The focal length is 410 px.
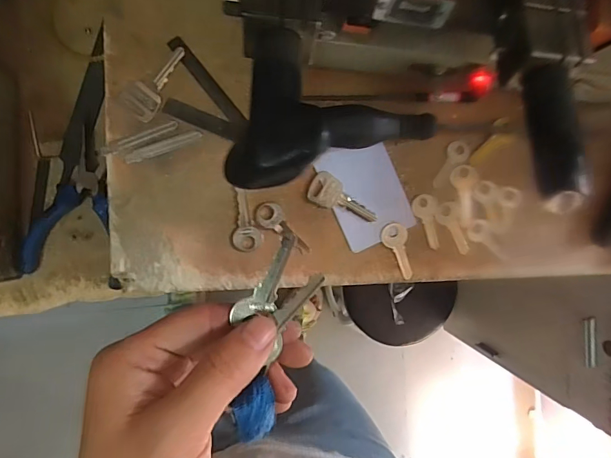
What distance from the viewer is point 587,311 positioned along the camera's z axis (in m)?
0.59

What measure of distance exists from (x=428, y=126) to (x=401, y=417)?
1.18 m

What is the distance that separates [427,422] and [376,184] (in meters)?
1.21

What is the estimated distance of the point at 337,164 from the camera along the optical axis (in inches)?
11.54

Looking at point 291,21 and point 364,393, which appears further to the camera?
point 364,393

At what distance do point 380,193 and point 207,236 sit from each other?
12.7 cm

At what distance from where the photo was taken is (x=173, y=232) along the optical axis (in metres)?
0.28

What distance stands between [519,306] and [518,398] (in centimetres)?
71.1

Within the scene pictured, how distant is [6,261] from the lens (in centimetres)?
37.6

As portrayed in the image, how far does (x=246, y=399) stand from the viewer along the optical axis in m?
0.18

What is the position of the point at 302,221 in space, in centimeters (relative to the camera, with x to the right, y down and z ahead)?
(-0.2, -0.5, 29.4)

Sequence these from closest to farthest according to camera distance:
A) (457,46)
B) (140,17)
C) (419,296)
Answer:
1. (457,46)
2. (140,17)
3. (419,296)

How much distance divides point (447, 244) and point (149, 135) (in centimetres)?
22.8

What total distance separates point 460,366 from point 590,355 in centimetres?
68.7

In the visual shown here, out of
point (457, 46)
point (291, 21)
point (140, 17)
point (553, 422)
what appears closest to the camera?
point (291, 21)

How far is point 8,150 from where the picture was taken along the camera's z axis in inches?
14.98

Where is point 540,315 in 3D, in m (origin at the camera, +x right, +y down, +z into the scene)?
(0.413, 0.151, 0.701)

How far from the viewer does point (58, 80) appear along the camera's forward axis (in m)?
0.40

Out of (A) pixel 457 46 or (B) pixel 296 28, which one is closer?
(B) pixel 296 28

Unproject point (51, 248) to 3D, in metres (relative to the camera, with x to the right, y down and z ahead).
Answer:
(-0.244, 0.019, 0.402)

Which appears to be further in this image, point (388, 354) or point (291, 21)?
point (388, 354)

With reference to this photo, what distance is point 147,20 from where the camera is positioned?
278mm

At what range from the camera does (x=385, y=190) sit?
0.977ft
